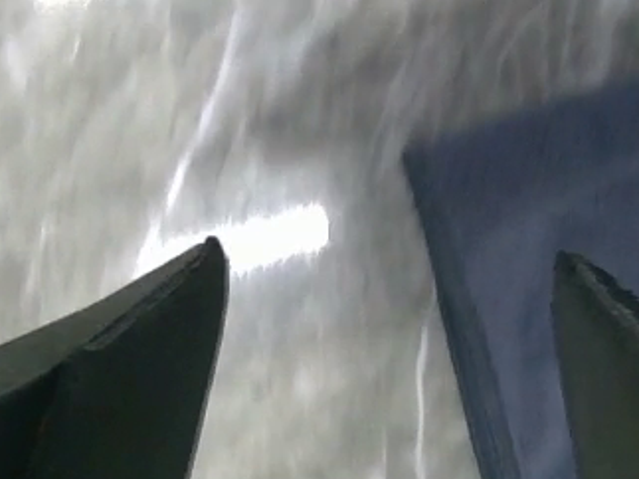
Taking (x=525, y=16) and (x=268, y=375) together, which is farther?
(x=268, y=375)

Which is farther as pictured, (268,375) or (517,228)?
(268,375)

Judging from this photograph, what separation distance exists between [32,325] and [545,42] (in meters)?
0.154

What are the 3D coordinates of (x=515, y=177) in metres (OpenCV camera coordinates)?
(0.050, -0.016, 0.192)

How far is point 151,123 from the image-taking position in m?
0.196

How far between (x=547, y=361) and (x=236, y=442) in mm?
91

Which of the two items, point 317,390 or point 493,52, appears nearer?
point 493,52

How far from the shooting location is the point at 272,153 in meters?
0.196

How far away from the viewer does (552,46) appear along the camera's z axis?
0.178m

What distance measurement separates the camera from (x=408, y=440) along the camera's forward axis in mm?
227

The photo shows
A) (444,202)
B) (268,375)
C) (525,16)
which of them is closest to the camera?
(525,16)

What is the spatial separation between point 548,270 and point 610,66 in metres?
0.056

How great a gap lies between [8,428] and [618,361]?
0.070m

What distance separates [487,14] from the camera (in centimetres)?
17.7

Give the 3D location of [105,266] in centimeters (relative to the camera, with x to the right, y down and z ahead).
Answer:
(-5.5, 0.7, 21.2)

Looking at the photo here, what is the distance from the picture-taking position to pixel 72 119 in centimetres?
19.7

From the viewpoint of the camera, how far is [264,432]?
23.0 centimetres

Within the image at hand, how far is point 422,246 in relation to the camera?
202 mm

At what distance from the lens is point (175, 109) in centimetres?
19.4

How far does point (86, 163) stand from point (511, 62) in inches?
4.28

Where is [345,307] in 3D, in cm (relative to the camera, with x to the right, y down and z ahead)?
(0.7, 1.8, 21.1)

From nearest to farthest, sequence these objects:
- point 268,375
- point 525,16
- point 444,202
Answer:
point 525,16, point 444,202, point 268,375

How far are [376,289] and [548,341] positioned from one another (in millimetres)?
50
